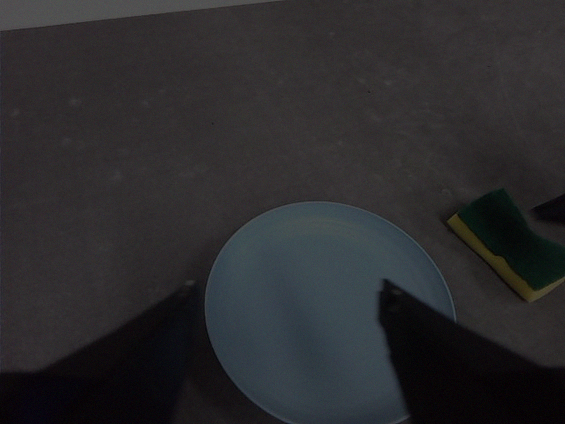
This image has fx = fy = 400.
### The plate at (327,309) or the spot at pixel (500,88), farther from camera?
spot at pixel (500,88)

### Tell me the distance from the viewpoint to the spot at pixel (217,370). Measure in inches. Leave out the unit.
11.9

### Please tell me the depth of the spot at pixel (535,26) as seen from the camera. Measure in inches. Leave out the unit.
30.4

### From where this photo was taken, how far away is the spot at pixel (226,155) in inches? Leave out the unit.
17.9

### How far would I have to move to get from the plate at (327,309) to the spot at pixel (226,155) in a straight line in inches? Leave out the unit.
8.5

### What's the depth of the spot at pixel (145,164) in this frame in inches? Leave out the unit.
17.0

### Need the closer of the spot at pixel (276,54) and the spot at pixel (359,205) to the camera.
spot at pixel (359,205)

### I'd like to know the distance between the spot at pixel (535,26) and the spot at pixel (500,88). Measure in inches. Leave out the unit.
11.1

